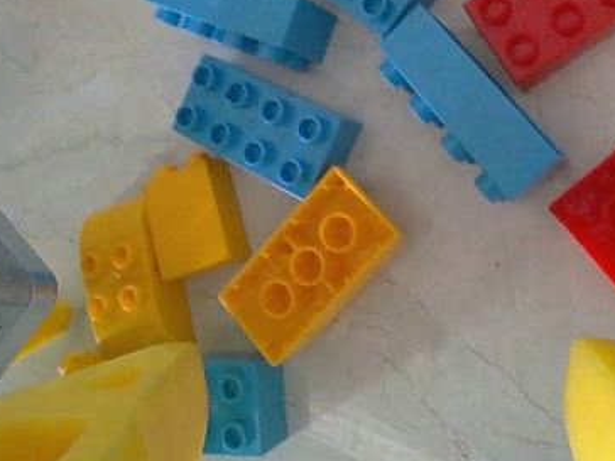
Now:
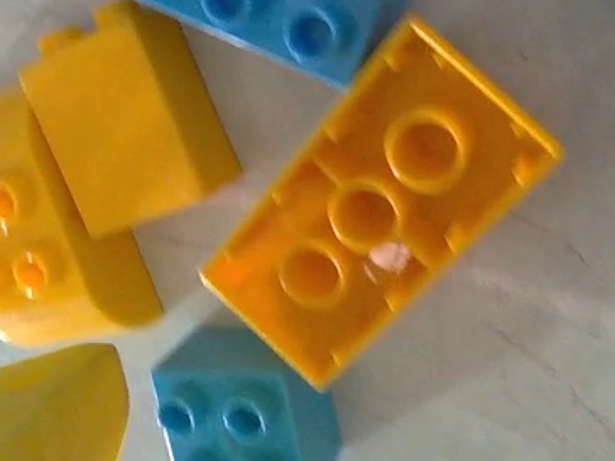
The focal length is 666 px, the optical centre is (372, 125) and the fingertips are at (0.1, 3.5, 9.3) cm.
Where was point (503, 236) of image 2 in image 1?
[385, 295]
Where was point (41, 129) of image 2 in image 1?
[148, 218]
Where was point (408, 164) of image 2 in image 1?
[329, 239]
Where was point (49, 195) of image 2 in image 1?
[146, 254]
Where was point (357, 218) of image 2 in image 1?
[303, 267]
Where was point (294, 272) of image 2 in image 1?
[268, 297]
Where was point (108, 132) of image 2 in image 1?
[183, 221]
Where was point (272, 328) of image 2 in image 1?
[254, 330]
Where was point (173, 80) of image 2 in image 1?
[221, 196]
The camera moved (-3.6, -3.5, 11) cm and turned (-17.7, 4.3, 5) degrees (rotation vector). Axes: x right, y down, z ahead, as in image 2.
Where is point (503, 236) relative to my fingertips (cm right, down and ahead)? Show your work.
In image 1: (385, 295)
Lens distortion: small
With the camera's turn undone = (385, 295) rotated by (17.7, -4.3, -5) degrees = (340, 86)
Shift in x = 340 - 503 = -163 px
Pixels from centre = 340 - 372 = -32 px
Depth = (focal length × move right - pixels from centre × move ahead) / shift = (666 × (-3.6) - (-32) × 11) / (-163) = (-2397.6 - (-352)) / (-163) = -2045.6 / (-163) = 12.5 cm
Right of the camera = (x - centre x) × depth / focal length = (503 - 372) × 12.5 / 666 = 2.5 cm
Down from the camera = (y - centre y) × depth / focal length = (236 - 125) × 12.5 / 666 = 2.1 cm
Offset = (right, down, depth) - fingertips = (2.5, 2.1, 12.5) - (0.1, 3.5, 9.3) = (2.4, -1.4, 3.2) cm
Would the fingertips close on that exact spot? no
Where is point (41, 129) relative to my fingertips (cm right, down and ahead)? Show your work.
In image 1: (148, 218)
Lens distortion: small
With the camera's turn undone = (148, 218) rotated by (17.7, -4.3, -5) degrees = (91, 33)
Shift in y = 33 - 129 = -96 px
Pixels from centre = 33 - 125 = -92 px
Depth = (focal length × move down - pixels from centre × move ahead) / shift = (666 × (-3.5) - (-92) × 11) / (-96) = (-2331 - (-1012)) / (-96) = -1319 / (-96) = 13.7 cm
Right of the camera = (x - centre x) × depth / focal length = (41 - 372) × 13.7 / 666 = -6.8 cm
Down from the camera = (y - centre y) × depth / focal length = (129 - 125) × 13.7 / 666 = 0.1 cm
Offset = (right, down, depth) - fingertips = (-6.8, 0.1, 13.7) - (0.1, 3.5, 9.3) = (-6.9, -3.4, 4.4) cm
Would the fingertips close on that exact spot? no
